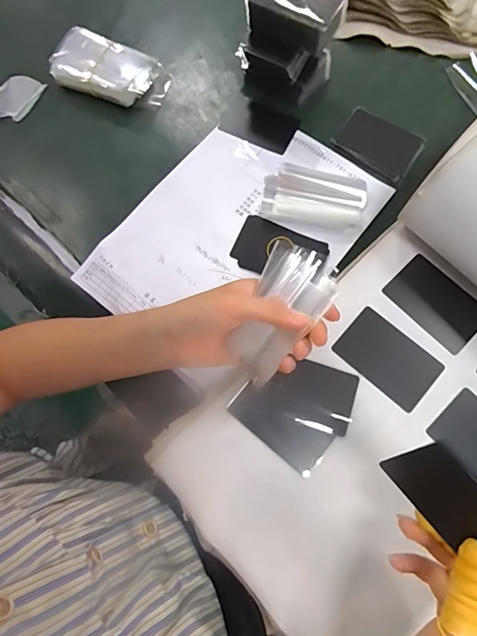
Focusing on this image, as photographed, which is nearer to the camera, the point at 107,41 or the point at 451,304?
the point at 451,304

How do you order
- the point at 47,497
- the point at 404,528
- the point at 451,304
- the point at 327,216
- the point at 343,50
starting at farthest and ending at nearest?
the point at 343,50
the point at 327,216
the point at 451,304
the point at 47,497
the point at 404,528

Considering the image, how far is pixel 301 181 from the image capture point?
440 millimetres

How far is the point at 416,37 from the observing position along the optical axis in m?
0.490

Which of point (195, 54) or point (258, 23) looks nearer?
point (258, 23)

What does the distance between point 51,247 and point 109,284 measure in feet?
0.309

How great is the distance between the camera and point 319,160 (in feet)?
1.476

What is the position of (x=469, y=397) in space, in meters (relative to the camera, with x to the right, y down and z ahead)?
(0.196, 0.068, 0.338)

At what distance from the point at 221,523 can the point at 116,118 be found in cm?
45.6

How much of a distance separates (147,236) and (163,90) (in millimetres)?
190

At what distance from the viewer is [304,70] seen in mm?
458

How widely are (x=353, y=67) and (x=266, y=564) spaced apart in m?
0.531

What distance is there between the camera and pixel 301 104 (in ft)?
1.537

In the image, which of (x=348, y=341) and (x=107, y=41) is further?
(x=107, y=41)

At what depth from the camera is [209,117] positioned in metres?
0.470

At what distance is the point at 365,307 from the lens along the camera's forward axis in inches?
14.21

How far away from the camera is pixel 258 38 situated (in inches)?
17.38

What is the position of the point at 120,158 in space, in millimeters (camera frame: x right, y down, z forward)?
(-138, -187, 466)

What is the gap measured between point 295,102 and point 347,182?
121mm

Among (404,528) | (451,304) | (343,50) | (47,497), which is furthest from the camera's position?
(343,50)

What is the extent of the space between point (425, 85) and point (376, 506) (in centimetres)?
47.1

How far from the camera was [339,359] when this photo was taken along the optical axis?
1.145 feet

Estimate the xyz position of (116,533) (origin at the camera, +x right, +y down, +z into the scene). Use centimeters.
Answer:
(-9.8, 17.4, 32.1)
